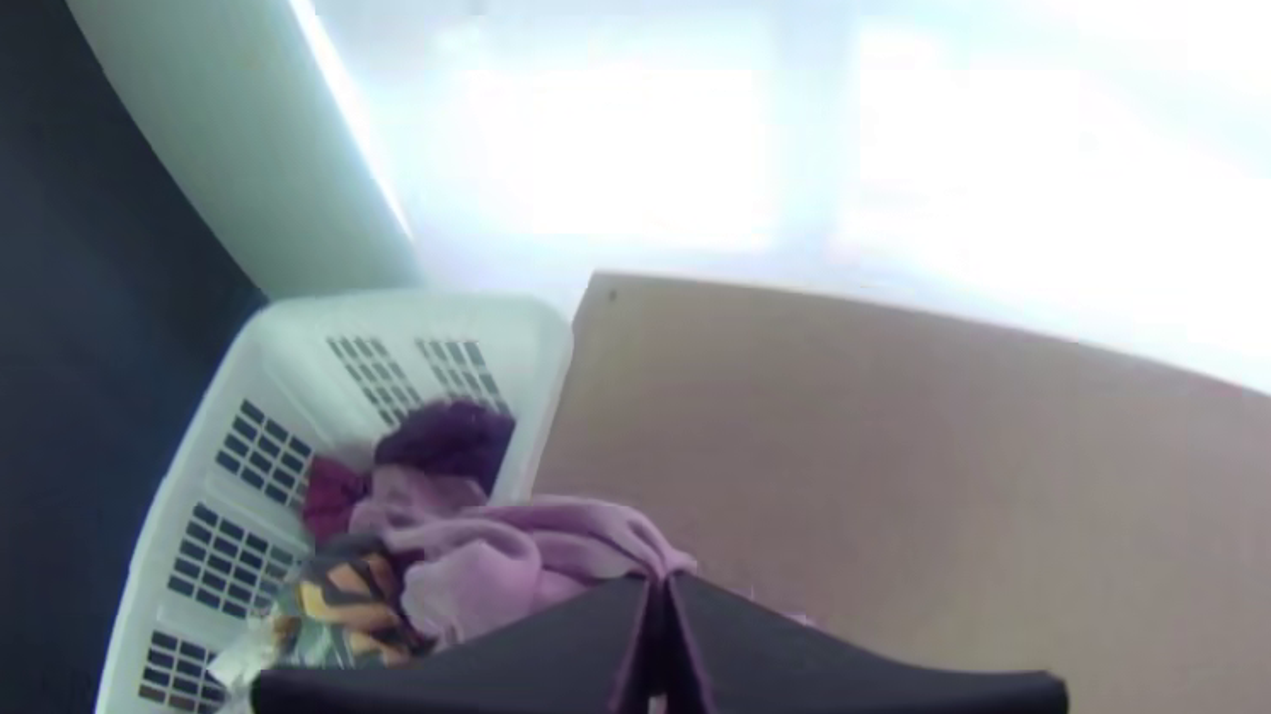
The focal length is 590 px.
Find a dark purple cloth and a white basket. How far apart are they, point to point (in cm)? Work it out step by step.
Dark purple cloth: at (450, 442), depth ~ 54.4 cm
White basket: at (348, 358), depth ~ 56.8 cm
Offset across the image ~ 15.9 cm
Depth offset = 56.8 - 54.4 = 2.4 cm
Straight-line distance = sqrt(offset across the image**2 + depth offset**2) = sqrt(15.9**2 + 2.4**2) = 16.1 cm
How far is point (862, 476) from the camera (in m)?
0.359
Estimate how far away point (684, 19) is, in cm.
45.4
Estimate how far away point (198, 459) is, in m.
0.471
